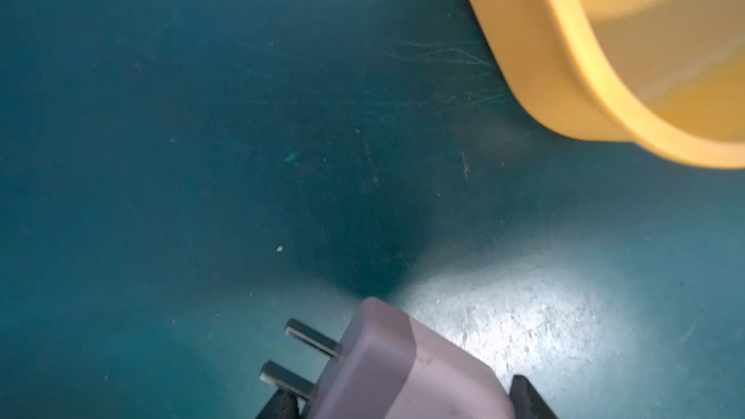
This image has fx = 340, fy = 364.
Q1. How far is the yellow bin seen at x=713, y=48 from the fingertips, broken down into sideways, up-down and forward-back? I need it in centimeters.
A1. Head 13cm right, 7cm up and 9cm forward.

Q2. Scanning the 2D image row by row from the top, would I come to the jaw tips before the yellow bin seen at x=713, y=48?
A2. No.

